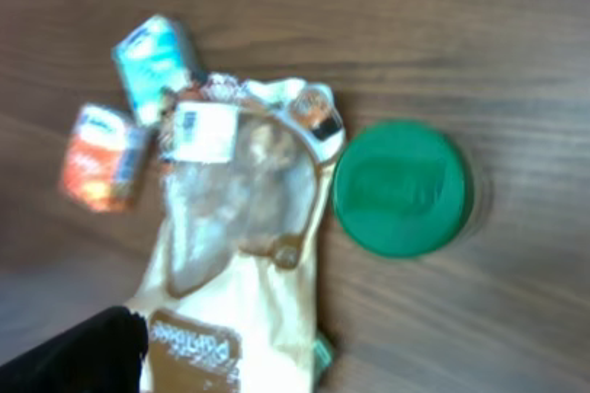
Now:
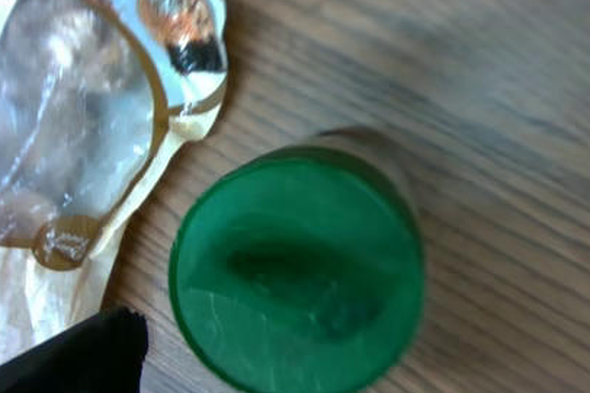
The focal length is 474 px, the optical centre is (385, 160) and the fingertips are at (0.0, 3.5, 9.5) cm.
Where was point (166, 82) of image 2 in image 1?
[315, 149]
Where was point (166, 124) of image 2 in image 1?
[321, 173]
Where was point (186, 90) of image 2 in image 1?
[326, 150]
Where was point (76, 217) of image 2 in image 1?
[287, 235]
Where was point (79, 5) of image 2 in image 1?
[262, 123]
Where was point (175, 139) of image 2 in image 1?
[327, 180]
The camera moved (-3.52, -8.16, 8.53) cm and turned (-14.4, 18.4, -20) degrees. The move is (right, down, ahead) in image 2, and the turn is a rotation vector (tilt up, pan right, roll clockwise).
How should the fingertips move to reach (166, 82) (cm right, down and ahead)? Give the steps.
Same point in image 1: (315, 149)
Lens distortion: small
With the camera's turn undone = (315, 149) rotated by (14.4, -18.4, 20) degrees = (173, -37)
Shift in y = -37 - 82 = -119 px
Pixels from centre = -37 - 160 = -197 px
Depth = (focal length * move down - pixels from centre * move ahead) / shift = (474 * (-8.16) - (-197) * 8.53) / (-119) = (-3867.84 - (-1680.41)) / (-119) = -2187.43 / (-119) = 18.4 cm
Right of the camera = (x - centre x) * depth / focal length = (166 - 385) * 18.4 / 474 = -8.5 cm
Down from the camera = (y - centre y) * depth / focal length = (82 - 160) * 18.4 / 474 = -3.0 cm
From the fingertips = (right, down, depth) - fingertips = (-8.5, -3.0, 18.4) - (0.0, 3.5, 9.5) = (-8.5, -6.5, 8.9) cm
Would closing now pinch that exact spot? no
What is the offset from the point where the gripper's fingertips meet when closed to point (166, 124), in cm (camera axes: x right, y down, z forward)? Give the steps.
Same point in image 1: (321, 173)
Lens distortion: small
With the camera's turn undone = (321, 173) rotated by (14.4, -18.4, 20) degrees = (172, -7)
Shift in y = -7 - 124 = -131 px
Pixels from centre = -7 - 160 = -167 px
Depth = (focal length * move down - pixels from centre * move ahead) / shift = (474 * (-8.16) - (-167) * 8.53) / (-131) = (-3867.84 - (-1424.51)) / (-131) = -2443.33 / (-131) = 18.7 cm
Right of the camera = (x - centre x) * depth / focal length = (166 - 385) * 18.7 / 474 = -8.6 cm
Down from the camera = (y - centre y) * depth / focal length = (124 - 160) * 18.7 / 474 = -1.4 cm
From the fingertips = (right, down, depth) - fingertips = (-8.6, -1.4, 18.7) - (0.0, 3.5, 9.5) = (-8.6, -4.9, 9.2) cm
Would closing now pinch that exact spot? no
